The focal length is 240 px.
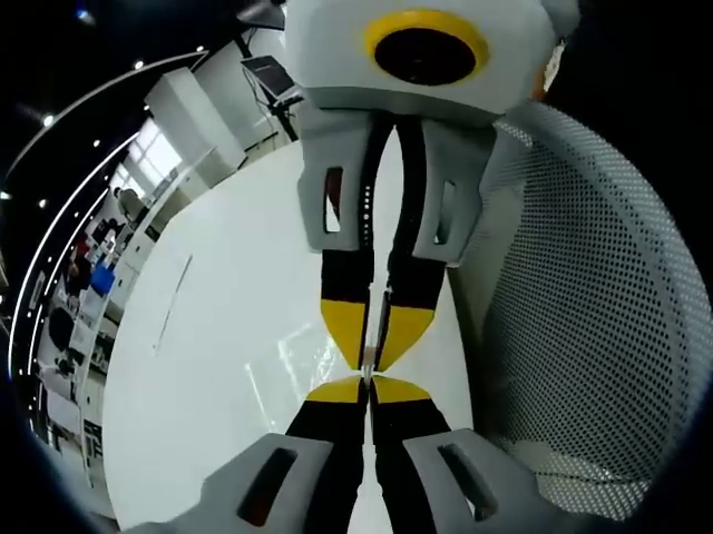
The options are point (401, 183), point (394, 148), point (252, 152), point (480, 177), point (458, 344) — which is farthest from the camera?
point (252, 152)

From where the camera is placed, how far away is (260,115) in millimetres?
3880

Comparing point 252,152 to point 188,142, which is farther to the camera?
point 252,152

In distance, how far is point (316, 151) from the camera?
88mm

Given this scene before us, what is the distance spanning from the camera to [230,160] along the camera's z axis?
3.77m

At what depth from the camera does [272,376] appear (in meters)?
0.24

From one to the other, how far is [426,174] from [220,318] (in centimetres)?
37.0

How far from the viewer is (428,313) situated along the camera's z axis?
111 mm

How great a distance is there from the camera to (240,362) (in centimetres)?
26.4

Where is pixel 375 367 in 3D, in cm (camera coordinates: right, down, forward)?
(0.8, 5.7, 12.6)

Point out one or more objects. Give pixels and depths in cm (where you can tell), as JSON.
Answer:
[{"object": "white counter", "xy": [223, 367], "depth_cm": 26.7}, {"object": "resealable bag", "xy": [374, 334]}]

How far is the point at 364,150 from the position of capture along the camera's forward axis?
0.285 feet

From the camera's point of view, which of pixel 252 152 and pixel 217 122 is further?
pixel 252 152

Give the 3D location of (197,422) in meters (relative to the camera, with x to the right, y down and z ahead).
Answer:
(-0.242, 0.227, 0.224)

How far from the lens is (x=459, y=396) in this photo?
165mm

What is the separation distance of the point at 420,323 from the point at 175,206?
374.9 cm

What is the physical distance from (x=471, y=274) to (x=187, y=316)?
49.3 centimetres

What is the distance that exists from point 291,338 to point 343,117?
24.2 cm
